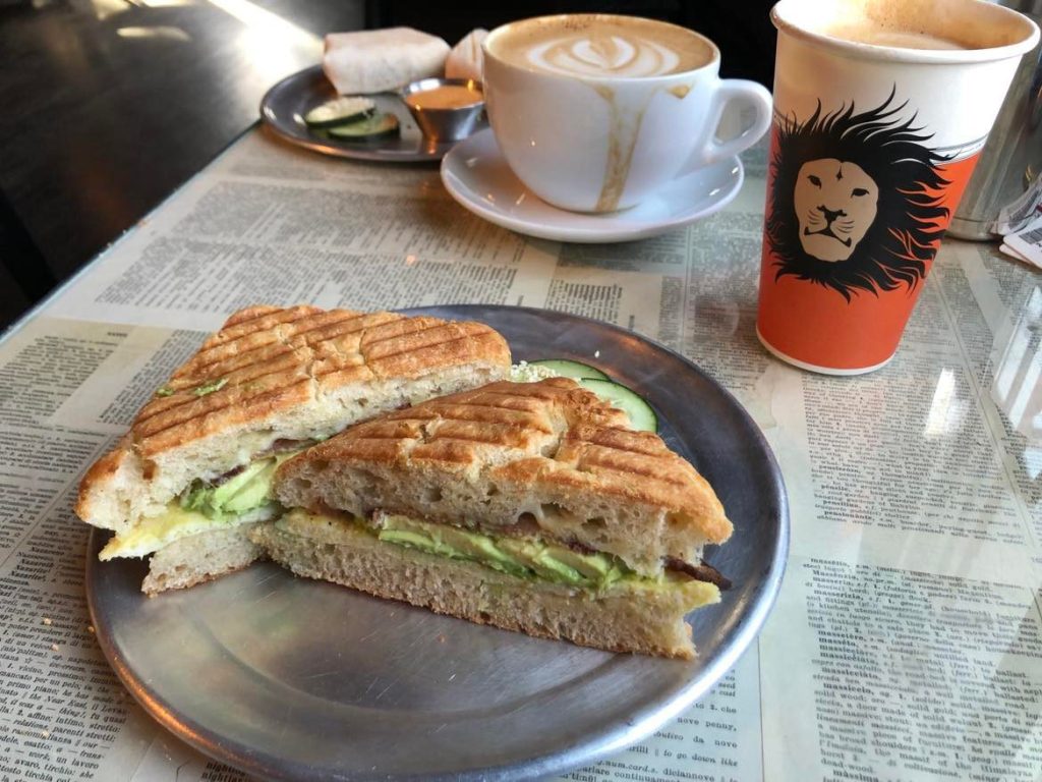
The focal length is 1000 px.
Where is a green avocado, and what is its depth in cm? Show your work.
Position in the image: (506, 552)
Endpoints: (383, 526), (622, 576)
Size in pixels = sqrt((622 - 383)^2 + (576 - 526)^2) = 244 px
True size: about 8.1 cm
Depth = focal length * true size / size in pixels = 1000 * 8.1 / 244 = 33.2 cm
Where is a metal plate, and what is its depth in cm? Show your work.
Position in the image: (319, 91)
Endpoints: (263, 99), (446, 151)
Size in pixels = sqrt((446 - 263)^2 + (151 - 99)^2) = 190 px
True size: about 12.1 cm
Depth = focal length * true size / size in pixels = 1000 * 12.1 / 190 = 63.7 cm
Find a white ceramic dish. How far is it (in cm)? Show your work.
Position in the image: (548, 221)
Endpoints: (446, 187), (724, 207)
Size in pixels = sqrt((724 - 446)^2 + (207 - 187)^2) = 279 px
True size: about 14.2 cm
Depth = focal length * true size / size in pixels = 1000 * 14.2 / 279 = 50.9 cm
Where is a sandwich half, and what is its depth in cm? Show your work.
Position in the image: (509, 515)
Endpoints: (275, 486), (721, 540)
Size in pixels = sqrt((721 - 275)^2 + (540 - 486)^2) = 449 px
True size: about 14.8 cm
Depth = focal length * true size / size in pixels = 1000 * 14.8 / 449 = 33.0 cm
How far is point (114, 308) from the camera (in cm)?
47.0
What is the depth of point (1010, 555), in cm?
34.4
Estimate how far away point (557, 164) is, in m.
0.48
